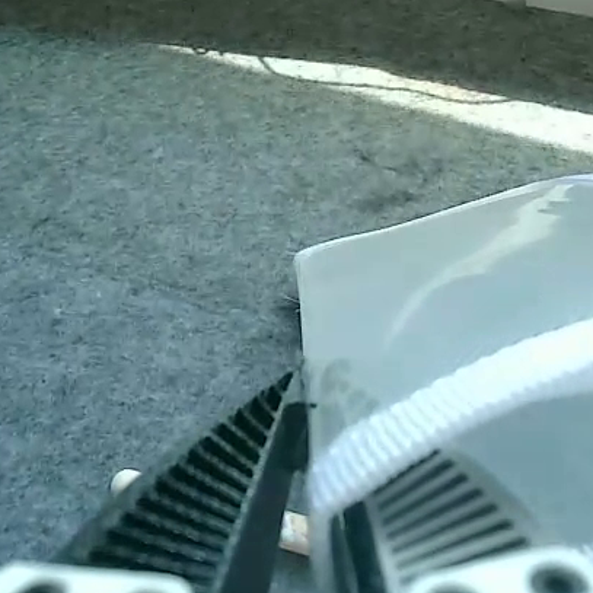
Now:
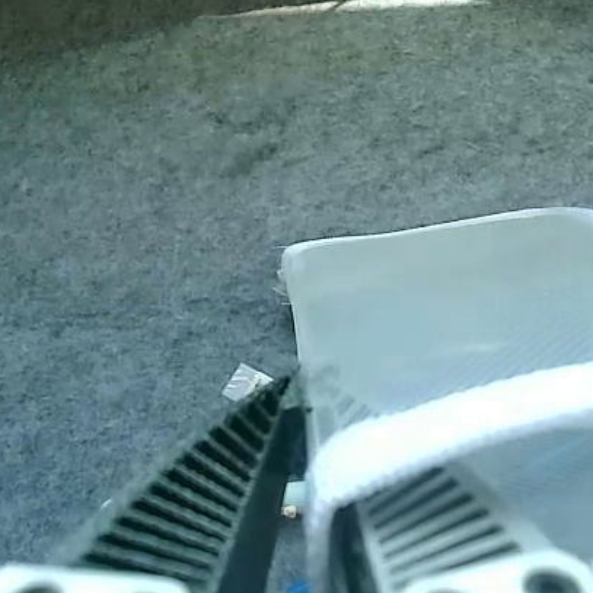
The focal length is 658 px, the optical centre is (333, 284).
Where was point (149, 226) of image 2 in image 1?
[263, 226]
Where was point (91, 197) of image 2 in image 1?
[216, 183]
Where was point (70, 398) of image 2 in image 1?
[125, 356]
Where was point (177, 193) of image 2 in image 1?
[300, 206]
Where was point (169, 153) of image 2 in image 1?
[305, 170]
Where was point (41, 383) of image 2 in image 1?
[101, 332]
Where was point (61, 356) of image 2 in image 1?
[132, 313]
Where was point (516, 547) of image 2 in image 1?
on the gripper
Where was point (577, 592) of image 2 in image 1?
on the gripper
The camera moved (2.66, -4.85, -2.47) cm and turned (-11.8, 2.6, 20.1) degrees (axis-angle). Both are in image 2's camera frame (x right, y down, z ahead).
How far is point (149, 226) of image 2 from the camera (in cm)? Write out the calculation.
Same point in image 1: (263, 226)
Lens distortion: small
Corrected for the turn = (263, 226) rotated by (11.8, -2.6, -20.1) degrees = (189, 122)
Disparity in y = 122 - 226 = -104 px
Pixels from centre = 122 - 284 = -162 px
Depth = (focal length * move down - pixels from centre * move ahead) / disparity = (658 * (-4.85) - (-162) * (-2.47)) / (-104) = (-3191.3 - 400.14) / (-104) = -3591.44 / (-104) = 34.5 cm
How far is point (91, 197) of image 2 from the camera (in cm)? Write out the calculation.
Same point in image 1: (216, 183)
Lens distortion: small
Corrected for the turn = (216, 183) rotated by (11.8, -2.6, -20.1) degrees = (125, 95)
Disparity in y = 95 - 197 = -102 px
Pixels from centre = 95 - 284 = -189 px
Depth = (focal length * move down - pixels from centre * move ahead) / disparity = (658 * (-4.85) - (-189) * (-2.47)) / (-102) = (-3191.3 - 466.83) / (-102) = -3658.13 / (-102) = 35.9 cm
